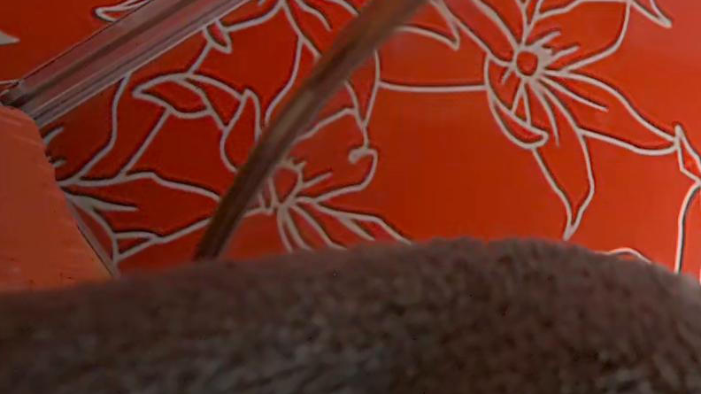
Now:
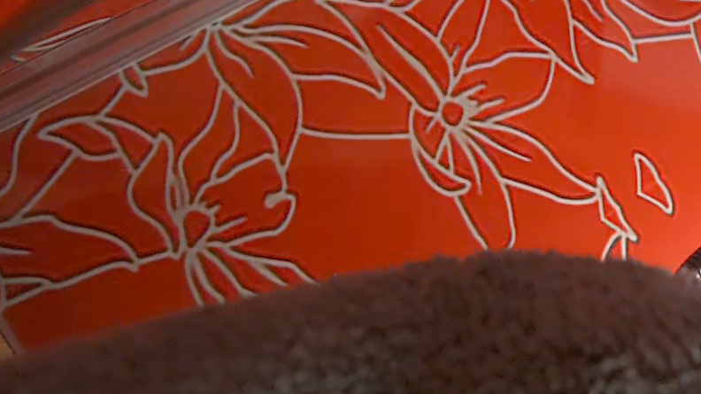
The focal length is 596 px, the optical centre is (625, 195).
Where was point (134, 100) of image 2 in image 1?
[219, 57]
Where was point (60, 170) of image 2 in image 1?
[156, 128]
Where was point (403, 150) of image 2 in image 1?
[479, 102]
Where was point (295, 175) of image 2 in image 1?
[375, 130]
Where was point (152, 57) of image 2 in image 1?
[233, 12]
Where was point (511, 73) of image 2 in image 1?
[585, 19]
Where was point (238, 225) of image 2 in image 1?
[324, 180]
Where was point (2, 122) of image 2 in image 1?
[99, 82]
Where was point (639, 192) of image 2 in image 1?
out of view
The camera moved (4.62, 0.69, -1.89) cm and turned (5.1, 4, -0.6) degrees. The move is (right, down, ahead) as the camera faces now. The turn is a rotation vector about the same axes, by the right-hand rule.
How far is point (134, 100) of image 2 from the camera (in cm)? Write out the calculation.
In image 1: (219, 57)
Lens distortion: small, but non-square pixels can throw off triangulation
Estimated depth ≈ 65.7 cm
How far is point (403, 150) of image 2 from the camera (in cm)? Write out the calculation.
In image 1: (479, 102)
Lens distortion: small
With the camera's turn undone = (479, 102) rotated by (-5.1, -4, 0.6) degrees = (436, 153)
Parallax in x = 436 - 403 = 33 px
Pixels from centre = 436 - 625 = -189 px
Depth = (focal length * move right - pixels from centre * move ahead) / parallax = (596 * 4.62 - (-189) * (-1.89)) / 33 = (2753.52 - 357.21) / 33 = 2396.31 / 33 = 72.6 cm
